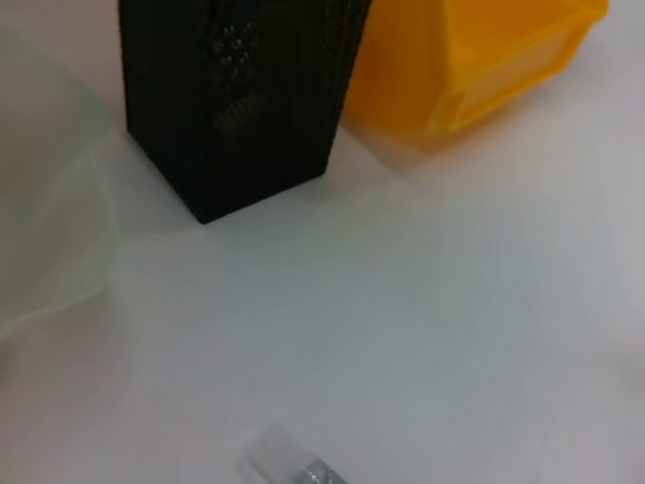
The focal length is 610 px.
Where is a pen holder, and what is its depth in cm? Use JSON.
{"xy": [243, 101], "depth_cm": 23.2}
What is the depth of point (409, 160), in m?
0.33
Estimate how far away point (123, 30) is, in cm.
25.9
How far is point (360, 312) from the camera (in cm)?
26.2
